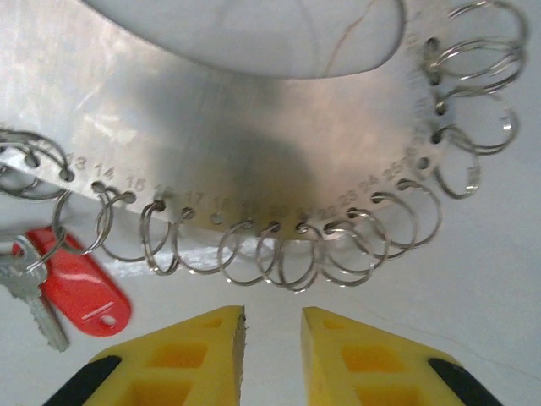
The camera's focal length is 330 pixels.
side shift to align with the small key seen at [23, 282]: 0.086 metres left
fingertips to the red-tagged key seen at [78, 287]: 0.071 metres
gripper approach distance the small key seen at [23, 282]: 0.019 metres
